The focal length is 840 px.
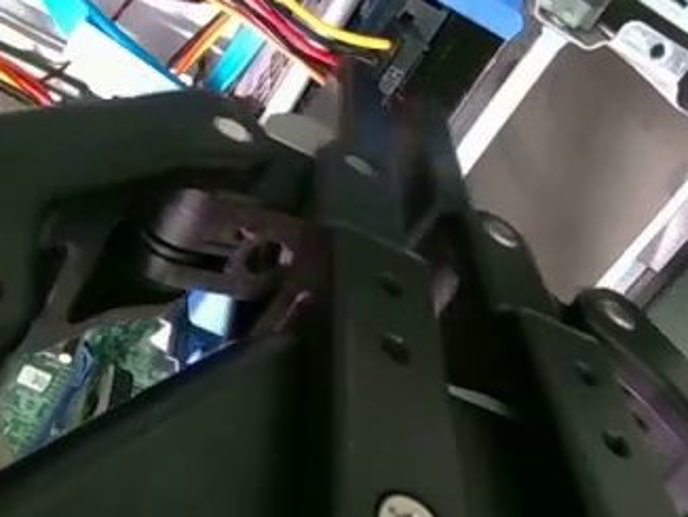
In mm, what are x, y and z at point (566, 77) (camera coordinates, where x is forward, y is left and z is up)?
(280, -75, 62)

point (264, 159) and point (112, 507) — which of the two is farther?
point (264, 159)

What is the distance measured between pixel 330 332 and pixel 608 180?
0.167 metres

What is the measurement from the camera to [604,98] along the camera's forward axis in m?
0.251

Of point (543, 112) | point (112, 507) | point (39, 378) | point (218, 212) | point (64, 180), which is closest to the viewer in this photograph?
point (112, 507)

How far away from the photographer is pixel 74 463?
67 millimetres

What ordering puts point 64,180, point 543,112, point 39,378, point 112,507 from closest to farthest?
point 112,507 → point 64,180 → point 543,112 → point 39,378

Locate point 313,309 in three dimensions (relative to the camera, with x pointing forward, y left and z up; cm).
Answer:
(9.2, 0.3, -0.5)

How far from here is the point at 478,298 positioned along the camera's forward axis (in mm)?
112

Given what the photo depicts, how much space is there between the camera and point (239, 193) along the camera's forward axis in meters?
0.111

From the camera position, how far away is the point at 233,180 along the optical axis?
11.0 centimetres

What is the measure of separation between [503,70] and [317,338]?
0.340 feet

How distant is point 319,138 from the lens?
12.5 centimetres

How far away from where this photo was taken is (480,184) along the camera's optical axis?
313 mm

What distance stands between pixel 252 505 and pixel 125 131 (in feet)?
0.158

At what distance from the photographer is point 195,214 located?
0.351 feet

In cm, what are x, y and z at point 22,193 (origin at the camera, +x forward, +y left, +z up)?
(8.2, 3.2, 0.7)

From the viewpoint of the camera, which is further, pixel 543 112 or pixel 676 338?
pixel 543 112

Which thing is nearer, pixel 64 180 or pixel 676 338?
pixel 64 180

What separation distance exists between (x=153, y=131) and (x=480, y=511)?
0.187ft

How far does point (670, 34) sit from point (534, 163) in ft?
0.386

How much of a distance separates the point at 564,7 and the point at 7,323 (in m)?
0.126

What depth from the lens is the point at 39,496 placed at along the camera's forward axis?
0.208 ft
